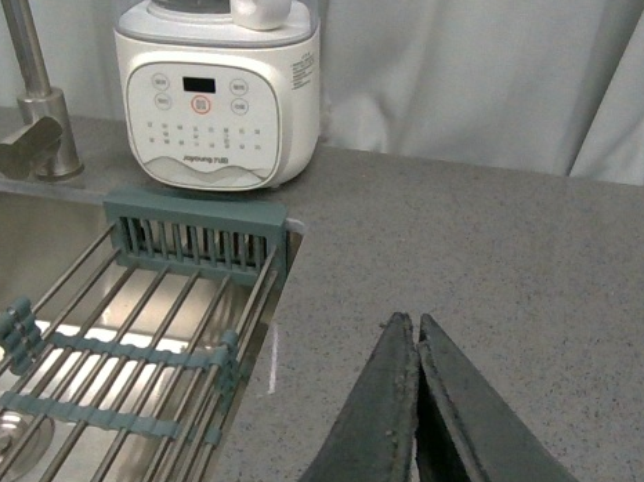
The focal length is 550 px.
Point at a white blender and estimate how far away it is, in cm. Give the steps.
Position in the image: (220, 51)
Edge pixels: (116, 40), (318, 40)
Size in the image = 318 − 116 = 202 px
Actual size ≈ 18.8 cm
Depth = focal length × actual size ÷ size in the image = 550 × 18.8 ÷ 202 = 51.2 cm
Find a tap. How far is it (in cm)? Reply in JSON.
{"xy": [42, 148], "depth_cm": 55.9}
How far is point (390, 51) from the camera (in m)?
0.67
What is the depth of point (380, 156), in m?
0.71
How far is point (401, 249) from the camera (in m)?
0.54
